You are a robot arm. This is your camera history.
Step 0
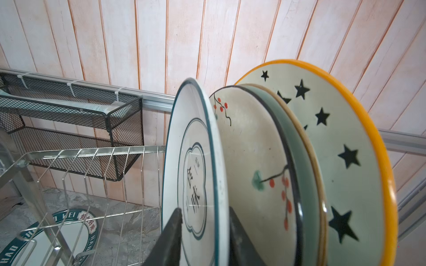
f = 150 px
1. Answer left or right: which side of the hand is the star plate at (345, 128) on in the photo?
right
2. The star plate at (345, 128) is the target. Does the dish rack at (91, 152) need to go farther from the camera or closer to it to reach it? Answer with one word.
closer
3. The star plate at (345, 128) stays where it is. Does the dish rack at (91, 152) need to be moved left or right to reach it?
right
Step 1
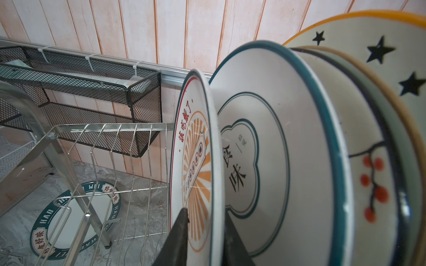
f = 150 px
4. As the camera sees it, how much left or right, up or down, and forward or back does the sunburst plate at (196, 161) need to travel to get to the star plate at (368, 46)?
right 11.6 cm / up 7.8 cm / back 3.7 cm
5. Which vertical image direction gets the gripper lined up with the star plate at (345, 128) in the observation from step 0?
up
